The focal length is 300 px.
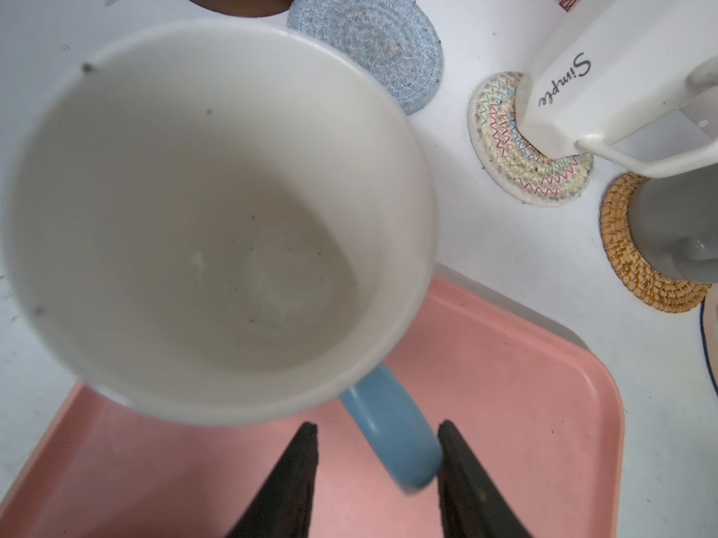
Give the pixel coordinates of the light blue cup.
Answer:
[221, 219]

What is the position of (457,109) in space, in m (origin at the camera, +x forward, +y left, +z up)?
(0.215, -0.072, 0.109)

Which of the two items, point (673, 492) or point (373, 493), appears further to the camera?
point (673, 492)

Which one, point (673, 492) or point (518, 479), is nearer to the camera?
point (518, 479)

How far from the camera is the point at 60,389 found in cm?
14.0

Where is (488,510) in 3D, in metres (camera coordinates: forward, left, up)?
(0.061, -0.027, -0.046)

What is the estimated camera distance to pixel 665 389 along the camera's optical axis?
202 millimetres

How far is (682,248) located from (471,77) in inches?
7.05

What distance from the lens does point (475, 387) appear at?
0.172m

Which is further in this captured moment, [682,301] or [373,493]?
[682,301]

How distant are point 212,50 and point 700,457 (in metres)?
0.338

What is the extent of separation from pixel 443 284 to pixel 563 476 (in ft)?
0.412

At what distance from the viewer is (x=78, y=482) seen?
0.132 metres

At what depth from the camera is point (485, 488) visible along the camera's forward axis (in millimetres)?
67

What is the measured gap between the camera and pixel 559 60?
16.2 centimetres

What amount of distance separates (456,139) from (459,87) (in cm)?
4.3

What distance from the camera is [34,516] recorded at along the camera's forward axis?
127mm

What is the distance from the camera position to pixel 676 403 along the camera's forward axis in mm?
201
